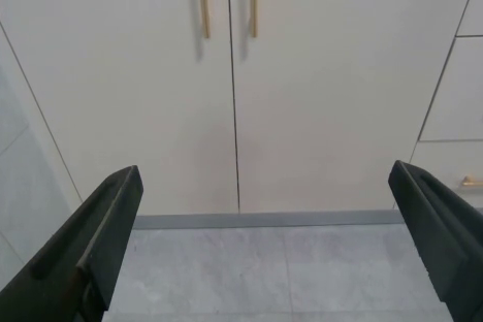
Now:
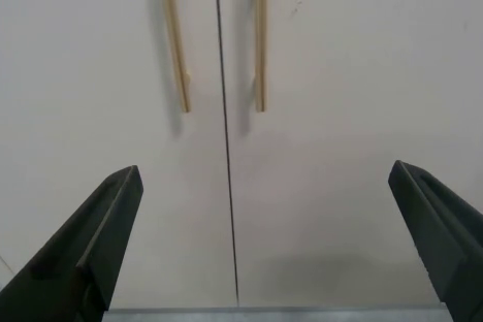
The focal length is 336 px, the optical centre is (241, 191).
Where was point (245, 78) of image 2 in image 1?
[244, 16]
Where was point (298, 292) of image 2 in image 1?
[285, 198]
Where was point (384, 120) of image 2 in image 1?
[334, 46]
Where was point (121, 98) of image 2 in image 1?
[166, 29]
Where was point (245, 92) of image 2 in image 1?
[244, 25]
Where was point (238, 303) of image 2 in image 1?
[239, 209]
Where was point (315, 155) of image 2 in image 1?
[290, 73]
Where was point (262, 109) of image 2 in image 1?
[255, 35]
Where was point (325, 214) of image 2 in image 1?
[300, 122]
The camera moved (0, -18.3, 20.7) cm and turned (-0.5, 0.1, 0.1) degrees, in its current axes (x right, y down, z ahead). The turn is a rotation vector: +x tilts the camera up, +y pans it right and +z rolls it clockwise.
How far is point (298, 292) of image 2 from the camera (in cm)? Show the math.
Same point in image 1: (285, 198)
Lens distortion: small
Corrected for the turn = (285, 198) rotated by (0.5, -0.1, -0.1) degrees = (284, 195)
Parallax in y = 195 - 292 = -97 px
Pixels from centre = 195 - 191 = 4 px
Depth = (focal length × move down - pixels from centre × move ahead) / parallax = (336 × (-18.3) - 4 × 20.7) / (-97) = (-6148.8 - 82.8) / (-97) = -6231.6 / (-97) = 64.2 cm
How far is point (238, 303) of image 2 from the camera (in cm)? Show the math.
Same point in image 1: (239, 209)
Lens distortion: small
Corrected for the turn = (239, 209) rotated by (0.5, -0.1, -0.1) degrees = (238, 206)
Parallax in y = 206 - 303 = -97 px
Pixels from centre = 206 - 191 = 15 px
Depth = (focal length × move down - pixels from centre × move ahead) / parallax = (336 × (-18.3) - 15 × 20.7) / (-97) = (-6148.8 - 310.5) / (-97) = -6459.3 / (-97) = 66.6 cm
